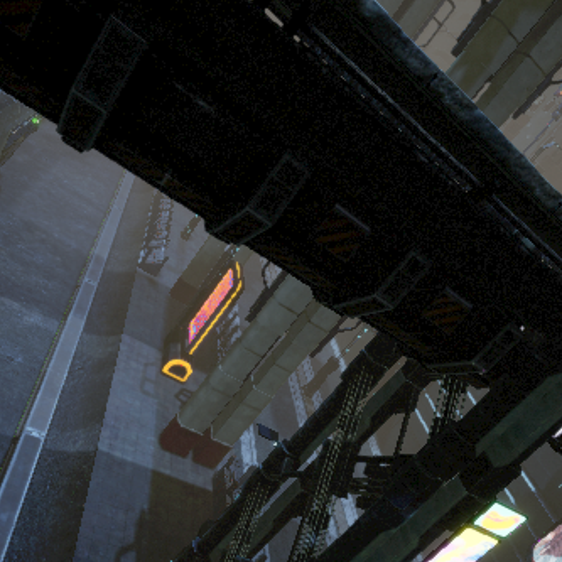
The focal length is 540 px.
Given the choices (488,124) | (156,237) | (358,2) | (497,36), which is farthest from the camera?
(156,237)

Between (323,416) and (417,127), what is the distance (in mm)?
6203

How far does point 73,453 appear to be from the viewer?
16384 millimetres

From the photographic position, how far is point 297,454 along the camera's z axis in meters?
9.45

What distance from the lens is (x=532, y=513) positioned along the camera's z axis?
18.6 m

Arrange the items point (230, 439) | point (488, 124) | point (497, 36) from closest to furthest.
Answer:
point (488, 124), point (497, 36), point (230, 439)

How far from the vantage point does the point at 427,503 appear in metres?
7.10

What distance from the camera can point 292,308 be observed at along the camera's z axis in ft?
52.8

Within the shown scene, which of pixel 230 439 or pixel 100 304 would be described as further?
pixel 100 304

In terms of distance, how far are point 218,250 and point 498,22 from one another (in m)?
16.2

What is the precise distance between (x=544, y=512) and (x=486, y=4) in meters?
16.5

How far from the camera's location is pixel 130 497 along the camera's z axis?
15.3 metres

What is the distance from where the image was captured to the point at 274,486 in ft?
31.9

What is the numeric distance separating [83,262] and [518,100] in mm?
20800

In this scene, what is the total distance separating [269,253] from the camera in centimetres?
490

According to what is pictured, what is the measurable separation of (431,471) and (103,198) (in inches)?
1290

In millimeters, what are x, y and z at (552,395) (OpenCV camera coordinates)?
(3428, 1458, 6391)

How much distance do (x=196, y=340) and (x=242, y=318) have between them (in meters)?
10.0

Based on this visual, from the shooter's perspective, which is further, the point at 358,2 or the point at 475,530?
the point at 475,530

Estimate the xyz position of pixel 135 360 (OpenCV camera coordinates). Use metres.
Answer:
(-5.53, 3.21, 21.21)

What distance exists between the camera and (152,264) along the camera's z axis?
28.0 meters

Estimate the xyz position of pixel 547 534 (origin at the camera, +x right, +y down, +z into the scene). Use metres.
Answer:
(9.41, 8.94, 17.26)

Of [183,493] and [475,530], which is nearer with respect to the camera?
[475,530]
